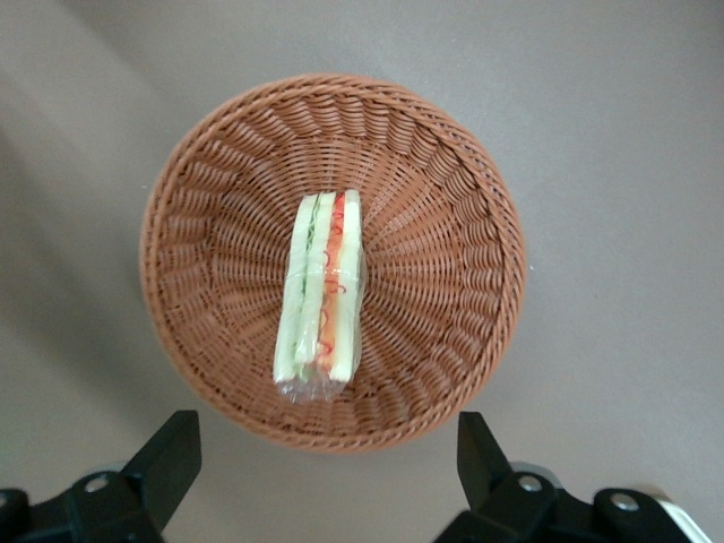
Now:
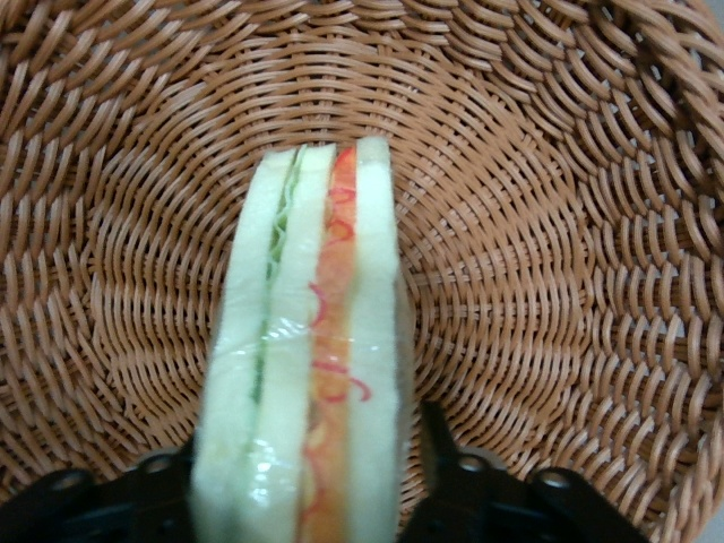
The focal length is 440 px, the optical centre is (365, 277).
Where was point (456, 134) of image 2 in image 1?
[391, 185]
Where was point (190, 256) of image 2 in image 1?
[264, 244]
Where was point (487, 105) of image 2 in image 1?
[406, 171]
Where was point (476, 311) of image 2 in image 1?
[403, 269]
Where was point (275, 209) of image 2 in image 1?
[309, 221]
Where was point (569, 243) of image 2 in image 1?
[448, 236]
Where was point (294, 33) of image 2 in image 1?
[315, 137]
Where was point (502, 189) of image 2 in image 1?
[414, 210]
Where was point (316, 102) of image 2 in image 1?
[325, 171]
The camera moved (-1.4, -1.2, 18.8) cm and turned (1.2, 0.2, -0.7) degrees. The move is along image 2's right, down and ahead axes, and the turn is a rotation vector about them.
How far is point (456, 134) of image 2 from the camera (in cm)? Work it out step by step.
In image 1: (391, 185)
Lens distortion: small
With the camera's turn undone = (391, 185) rotated by (-1.2, -0.2, 0.7) degrees = (390, 195)
Disparity in x = 390 − 456 = -66 px
Pixels from centre = 390 − 365 = 25 px
Depth = (focal length × move right − pixels from centre × move ahead) ÷ disparity = (440 × (-1.4) − 25 × 18.8) ÷ (-66) = (-616 − 470) ÷ (-66) = -1086 ÷ (-66) = 16.5 cm
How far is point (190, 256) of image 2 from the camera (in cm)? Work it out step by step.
In image 1: (264, 244)
Lens distortion: small
With the camera's turn undone = (264, 244) rotated by (-1.2, -0.2, 0.7) degrees = (263, 252)
Disparity in x = 263 − 190 = 73 px
Pixels from centre = 263 − 365 = -102 px
Depth = (focal length × move right − pixels from centre × move ahead) ÷ disparity = (440 × (-1.4) − (-102) × 18.8) ÷ 73 = (-616 − (-1917.6)) ÷ 73 = 1301.6 ÷ 73 = 17.8 cm
